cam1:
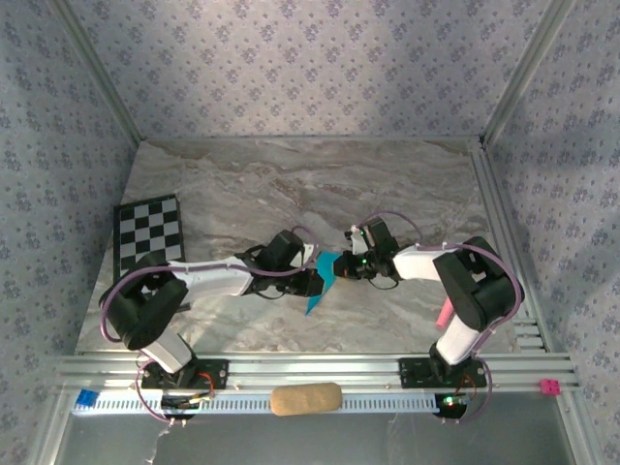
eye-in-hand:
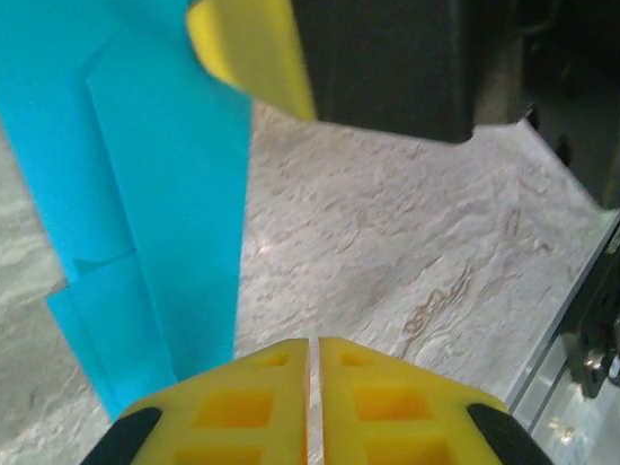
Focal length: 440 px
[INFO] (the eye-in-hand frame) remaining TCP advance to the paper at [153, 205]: 3.0 cm
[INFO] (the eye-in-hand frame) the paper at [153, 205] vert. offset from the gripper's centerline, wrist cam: up by 2.1 cm
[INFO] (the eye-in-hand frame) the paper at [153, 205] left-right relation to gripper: left
